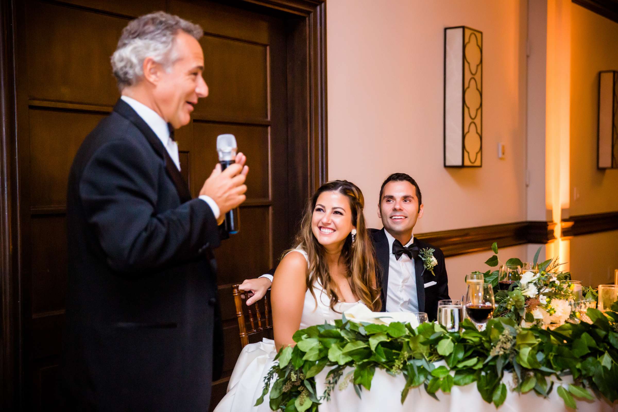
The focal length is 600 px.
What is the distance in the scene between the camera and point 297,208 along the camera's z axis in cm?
333

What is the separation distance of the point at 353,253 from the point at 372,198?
1.12m

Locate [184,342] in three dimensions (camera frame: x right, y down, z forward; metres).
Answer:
(-0.30, 0.33, 1.44)

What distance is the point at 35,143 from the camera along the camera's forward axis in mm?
2266

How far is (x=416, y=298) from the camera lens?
112 inches

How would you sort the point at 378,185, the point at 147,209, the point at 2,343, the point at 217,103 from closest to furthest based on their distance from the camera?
the point at 147,209
the point at 2,343
the point at 217,103
the point at 378,185

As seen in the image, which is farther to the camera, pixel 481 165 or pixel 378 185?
pixel 481 165

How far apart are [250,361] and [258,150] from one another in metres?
1.31

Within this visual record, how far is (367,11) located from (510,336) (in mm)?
2549

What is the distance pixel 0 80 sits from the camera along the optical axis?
2088mm

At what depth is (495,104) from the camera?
4.97m

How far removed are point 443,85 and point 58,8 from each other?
280 cm

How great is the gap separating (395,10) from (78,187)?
2.98 metres

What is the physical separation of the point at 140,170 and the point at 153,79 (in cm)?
23

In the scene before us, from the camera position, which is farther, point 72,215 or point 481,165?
point 481,165

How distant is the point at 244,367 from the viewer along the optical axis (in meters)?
2.25

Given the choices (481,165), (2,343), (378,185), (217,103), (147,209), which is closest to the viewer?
(147,209)

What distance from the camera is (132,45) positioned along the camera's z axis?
1410 millimetres

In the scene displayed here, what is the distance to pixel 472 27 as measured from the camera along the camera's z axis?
4645mm

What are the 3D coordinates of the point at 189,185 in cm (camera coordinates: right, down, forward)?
(-56, -10, 283)

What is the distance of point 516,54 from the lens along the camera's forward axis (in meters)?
5.28

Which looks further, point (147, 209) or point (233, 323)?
point (233, 323)

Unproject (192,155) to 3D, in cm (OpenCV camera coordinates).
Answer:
(-56, -24, 288)
